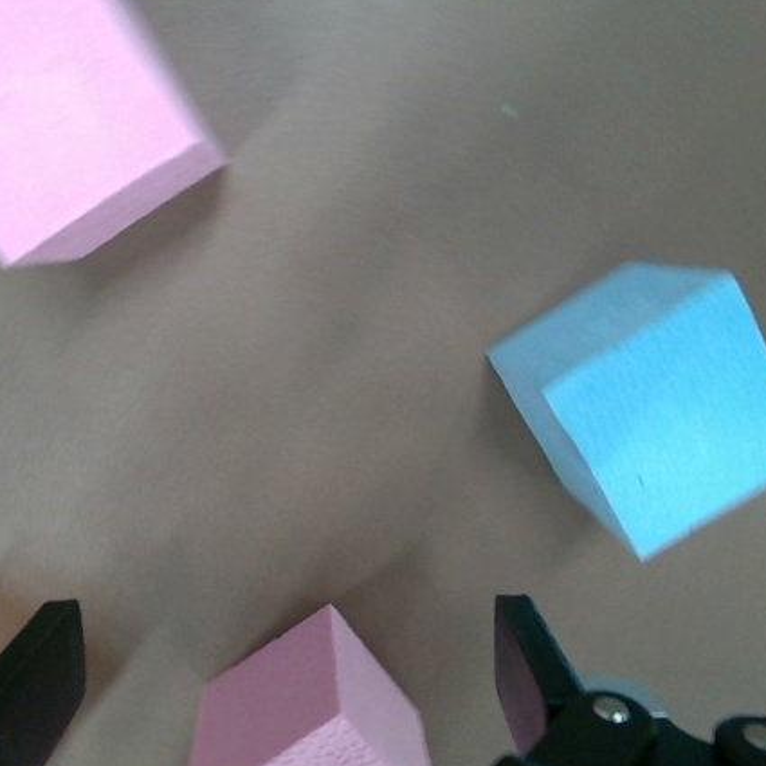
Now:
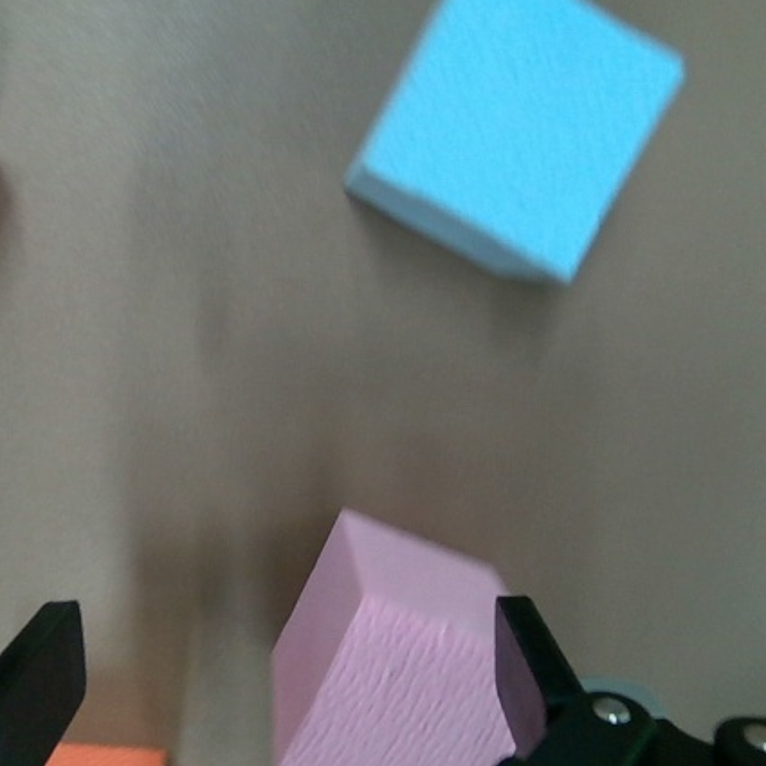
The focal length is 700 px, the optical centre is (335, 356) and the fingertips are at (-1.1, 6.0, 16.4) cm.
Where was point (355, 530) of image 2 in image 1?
[339, 634]
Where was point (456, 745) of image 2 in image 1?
out of view
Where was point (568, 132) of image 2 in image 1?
[707, 451]
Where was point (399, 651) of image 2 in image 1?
out of view
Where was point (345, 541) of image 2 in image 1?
[329, 641]
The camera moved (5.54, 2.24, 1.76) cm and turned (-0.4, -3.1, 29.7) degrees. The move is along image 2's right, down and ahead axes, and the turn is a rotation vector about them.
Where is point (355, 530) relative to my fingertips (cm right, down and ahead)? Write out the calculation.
In image 1: (339, 634)
Lens distortion: small
Corrected for the turn = (339, 634) rotated by (0.4, 3.1, -29.7) degrees = (512, 582)
Parallax in x = 512 − 355 = 157 px
Pixels from centre = 512 − 335 = 177 px
Depth = (focal length × move right − pixels from centre × move ahead) / parallax = (700 × 5.54 − 177 × 1.76) / 157 = (3878 − 311.52) / 157 = 3566.48 / 157 = 22.7 cm
Right of the camera = (x − centre x) × depth / focal length = (355 − 335) × 22.7 / 700 = 0.6 cm
Down from the camera = (y − centre y) × depth / focal length = (530 − 356) × 22.7 / 700 = 5.6 cm
Offset = (right, down, depth) − fingertips = (0.6, 5.6, 22.7) − (-1.1, 6.0, 16.4) = (1.7, -0.4, 6.3) cm
Is that point where the fingertips would close? no
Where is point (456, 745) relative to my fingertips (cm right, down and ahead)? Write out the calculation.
In image 1: out of view, so can't triangulate
Depth by eye ≈ 19.0 cm
Right of the camera = (x − centre x) × depth / focal length = (456 − 335) × 19.0 / 700 = 3.3 cm
Down from the camera = (y − centre y) × depth / focal length = (745 − 356) × 19.0 / 700 = 10.6 cm
Offset = (right, down, depth) − fingertips = (3.3, 10.6, 19.0) − (-1.1, 6.0, 16.4) = (4.4, 4.6, 2.6) cm
Is that point where the fingertips would close? no
